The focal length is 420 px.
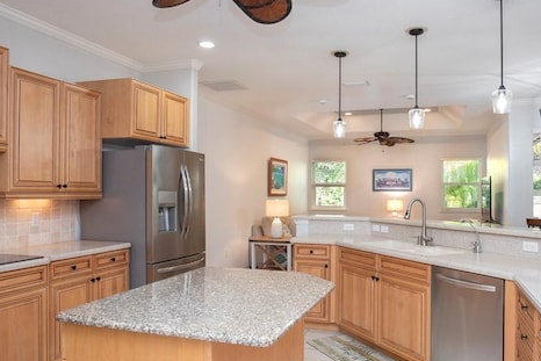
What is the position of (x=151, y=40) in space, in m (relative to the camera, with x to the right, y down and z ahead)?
(-1.05, -1.25, 3.86)

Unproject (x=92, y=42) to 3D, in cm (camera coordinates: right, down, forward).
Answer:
(-159, -124, 396)

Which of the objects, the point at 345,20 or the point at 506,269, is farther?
the point at 345,20

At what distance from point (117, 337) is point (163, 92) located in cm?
294

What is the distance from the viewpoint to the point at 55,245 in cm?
355

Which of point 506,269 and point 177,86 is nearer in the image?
point 506,269

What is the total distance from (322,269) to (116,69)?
2.88 meters

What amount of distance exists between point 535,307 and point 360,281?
76.6 inches

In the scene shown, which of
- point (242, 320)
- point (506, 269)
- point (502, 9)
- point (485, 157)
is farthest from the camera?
point (485, 157)

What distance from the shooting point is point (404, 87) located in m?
5.23

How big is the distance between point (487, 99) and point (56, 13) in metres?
5.24

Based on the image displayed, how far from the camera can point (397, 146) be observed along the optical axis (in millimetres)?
9432

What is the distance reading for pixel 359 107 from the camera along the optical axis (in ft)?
21.5

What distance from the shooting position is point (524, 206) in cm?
566

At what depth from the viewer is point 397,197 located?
31.0ft

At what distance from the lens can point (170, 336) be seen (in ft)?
4.71

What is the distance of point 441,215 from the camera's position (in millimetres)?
9056

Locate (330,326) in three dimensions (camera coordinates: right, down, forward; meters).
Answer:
(0.61, 1.49, 4.14)

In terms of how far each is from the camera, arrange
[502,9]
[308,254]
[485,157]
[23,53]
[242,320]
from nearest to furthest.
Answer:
[242,320] < [502,9] < [23,53] < [308,254] < [485,157]

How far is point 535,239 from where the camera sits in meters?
2.82

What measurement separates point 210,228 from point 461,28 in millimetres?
3936

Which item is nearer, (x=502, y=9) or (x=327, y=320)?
(x=502, y=9)

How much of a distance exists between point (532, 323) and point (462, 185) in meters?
7.62
